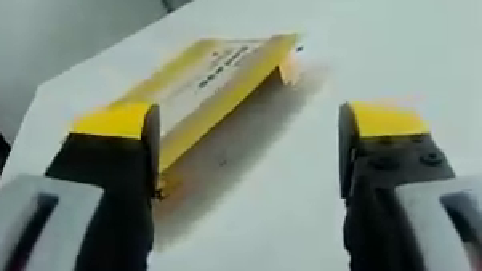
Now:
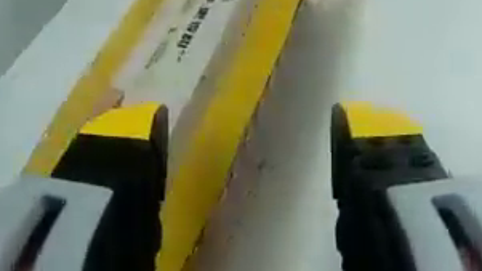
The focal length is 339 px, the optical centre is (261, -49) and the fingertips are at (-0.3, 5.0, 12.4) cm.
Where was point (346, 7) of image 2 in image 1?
[309, 92]
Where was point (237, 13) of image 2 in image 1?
[234, 77]
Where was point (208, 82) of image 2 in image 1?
[197, 114]
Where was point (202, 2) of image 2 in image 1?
[221, 64]
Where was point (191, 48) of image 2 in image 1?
[203, 89]
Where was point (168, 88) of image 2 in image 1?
[177, 109]
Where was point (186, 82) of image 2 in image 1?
[188, 108]
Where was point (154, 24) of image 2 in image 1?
[187, 73]
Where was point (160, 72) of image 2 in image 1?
[176, 100]
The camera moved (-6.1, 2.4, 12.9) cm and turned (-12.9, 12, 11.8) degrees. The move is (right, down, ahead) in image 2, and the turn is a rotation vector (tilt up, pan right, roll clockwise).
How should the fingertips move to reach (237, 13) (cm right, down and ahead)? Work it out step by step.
Match in image 1: (234, 77)
Lens distortion: small
Without the rotation = (234, 77) rotated by (12.9, -12, -11.8) degrees = (183, 8)
Parallax in x = 183 − 237 = -54 px
Pixels from centre = 183 − 261 = -78 px
Depth = (focal length × move right − pixels from centre × move ahead) ÷ parallax = (339 × (-6.1) − (-78) × 12.9) ÷ (-54) = (-2067.9 − (-1006.2)) ÷ (-54) = -1061.7 ÷ (-54) = 19.7 cm
Right of the camera = (x − centre x) × depth ÷ focal length = (237 − 261) × 19.7 ÷ 339 = -1.4 cm
Down from the camera = (y − centre y) × depth ÷ focal length = (13 − (-49)) × 19.7 ÷ 339 = 3.6 cm
From the fingertips = (right, down, depth) − fingertips = (-1.4, 3.6, 19.7) − (-0.3, 5.0, 12.4) = (-1.1, -1.4, 7.3) cm
Would the fingertips close on that exact spot? no
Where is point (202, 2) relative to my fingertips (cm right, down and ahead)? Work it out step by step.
Match in image 1: (221, 64)
Lens distortion: small
Without the rotation = (221, 64) rotated by (12.9, -12, -11.8) degrees = (167, 0)
Parallax in x = 167 − 202 = -35 px
Pixels from centre = 167 − 261 = -94 px
Depth = (focal length × move right − pixels from centre × move ahead) ÷ parallax = (339 × (-6.1) − (-94) × 12.9) ÷ (-35) = (-2067.9 − (-1212.6)) ÷ (-35) = -855.3 ÷ (-35) = 24.4 cm
Right of the camera = (x − centre x) × depth ÷ focal length = (202 − 261) × 24.4 ÷ 339 = -4.2 cm
Down from the camera = (y − centre y) × depth ÷ focal length = (2 − (-49)) × 24.4 ÷ 339 = 3.7 cm
From the fingertips = (right, down, depth) − fingertips = (-4.2, 3.7, 24.4) − (-0.3, 5.0, 12.4) = (-3.9, -1.3, 12.0) cm
Would the fingertips close on that exact spot? no
